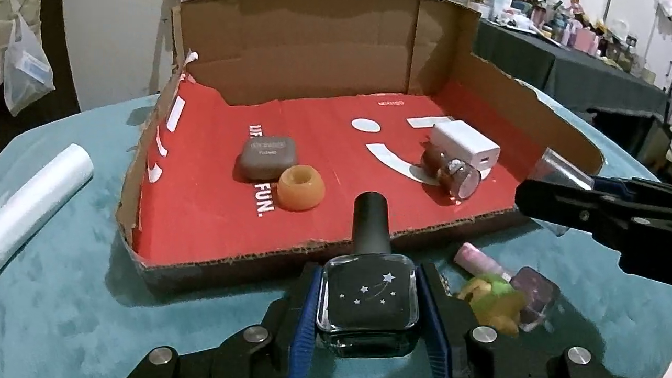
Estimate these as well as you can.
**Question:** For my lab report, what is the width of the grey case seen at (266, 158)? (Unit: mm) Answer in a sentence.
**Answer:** The width of the grey case seen at (266, 158) is 51 mm.

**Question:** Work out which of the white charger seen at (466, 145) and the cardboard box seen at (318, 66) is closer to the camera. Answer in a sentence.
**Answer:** In the depth comparison of the white charger seen at (466, 145) and the cardboard box seen at (318, 66), the closer one is the white charger.

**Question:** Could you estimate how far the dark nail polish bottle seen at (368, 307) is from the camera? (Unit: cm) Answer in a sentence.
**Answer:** The camera sees the dark nail polish bottle seen at (368, 307) at a depth of 10.3 cm.

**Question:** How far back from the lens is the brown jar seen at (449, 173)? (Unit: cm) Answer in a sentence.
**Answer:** The camera is separated from the brown jar seen at (449, 173) by 25.8 cm.

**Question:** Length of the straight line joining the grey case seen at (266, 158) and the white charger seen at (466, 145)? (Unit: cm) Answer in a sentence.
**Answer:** The straight-line distance between the grey case seen at (266, 158) and the white charger seen at (466, 145) is 18.1 cm.

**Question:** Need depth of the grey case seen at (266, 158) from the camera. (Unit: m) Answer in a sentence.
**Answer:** The z-distance from the camera to the grey case seen at (266, 158) is 0.252 m.

